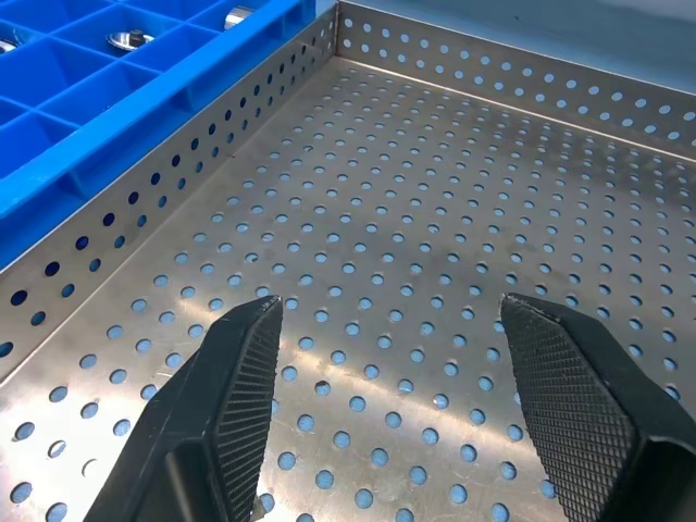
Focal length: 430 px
(1) Report the depth value at the surface at <218, 372>. In millimetres, please. No need to be exact.
Solution: 69 mm.
(2) What is the distance between the camera and the surface at <467, 266> in millimetres? No need to be exact.
Solution: 228 mm.
(3) Note to self: check how much farther the surface at <398, 188> is from the camera than the surface at <487, 482>. In millimetres, please. No need to be exact.
Solution: 96 mm.
(4) Is the surface at <169, 278> in excess of 270 mm from the lens? (Y/N)
Solution: N.
(5) What's the depth of the surface at <236, 61> in this frame in millimetres? No need to be exact.
Solution: 239 mm.
(6) What distance is the surface at <662, 315> from the camera at in millimetres? No need to be exact.
Solution: 218 mm.
